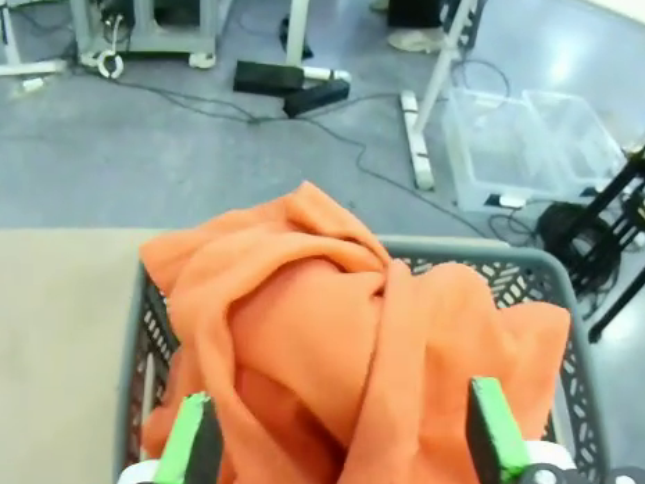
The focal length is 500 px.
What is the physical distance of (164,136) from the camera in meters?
1.76

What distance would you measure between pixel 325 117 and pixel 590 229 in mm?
1087

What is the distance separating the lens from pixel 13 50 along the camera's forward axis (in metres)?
1.84

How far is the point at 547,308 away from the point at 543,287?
16.0cm

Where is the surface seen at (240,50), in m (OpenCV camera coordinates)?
(-0.370, -0.844, 2.120)

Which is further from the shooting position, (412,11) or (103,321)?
(412,11)

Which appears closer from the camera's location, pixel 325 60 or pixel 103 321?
pixel 103 321

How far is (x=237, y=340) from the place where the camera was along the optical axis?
0.607 feet

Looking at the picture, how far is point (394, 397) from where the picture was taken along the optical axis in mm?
162

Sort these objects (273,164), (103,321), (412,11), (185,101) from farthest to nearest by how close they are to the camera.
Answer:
(412,11)
(185,101)
(273,164)
(103,321)

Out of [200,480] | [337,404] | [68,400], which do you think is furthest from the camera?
[68,400]

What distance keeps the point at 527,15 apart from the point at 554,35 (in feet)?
0.70

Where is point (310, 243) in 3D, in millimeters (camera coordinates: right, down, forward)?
(-5, 0, 198)

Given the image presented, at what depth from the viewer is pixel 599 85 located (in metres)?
2.44

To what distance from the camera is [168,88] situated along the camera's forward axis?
192.3 cm

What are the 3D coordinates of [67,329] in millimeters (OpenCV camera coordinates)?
(-230, 74, 412)

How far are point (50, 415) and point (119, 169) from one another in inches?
55.94

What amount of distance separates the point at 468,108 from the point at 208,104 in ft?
3.30

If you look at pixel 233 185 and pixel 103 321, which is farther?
pixel 233 185

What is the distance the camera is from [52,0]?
226.8 centimetres

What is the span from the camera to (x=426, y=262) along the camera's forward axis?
1.174ft

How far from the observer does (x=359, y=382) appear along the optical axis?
6.57 inches

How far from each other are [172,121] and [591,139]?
1712mm
